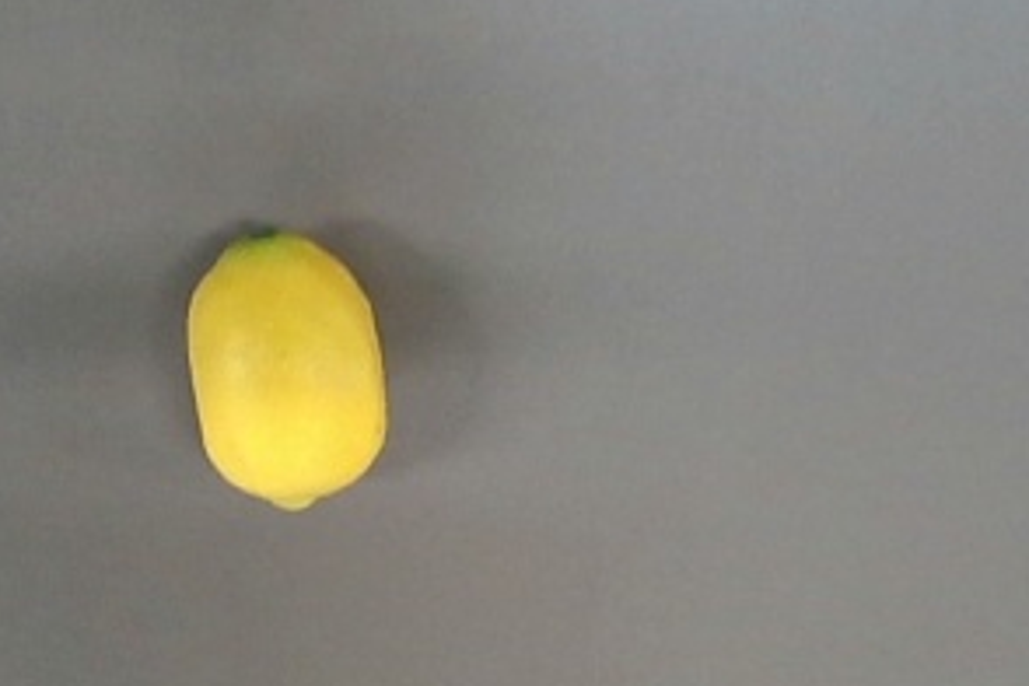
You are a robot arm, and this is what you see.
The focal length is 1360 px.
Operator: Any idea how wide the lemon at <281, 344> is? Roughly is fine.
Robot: Somewhere near 6 centimeters.
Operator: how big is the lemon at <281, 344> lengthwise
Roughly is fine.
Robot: Around 9 centimeters, longest side.
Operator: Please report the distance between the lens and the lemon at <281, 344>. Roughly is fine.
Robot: I'd say 40 centimeters.
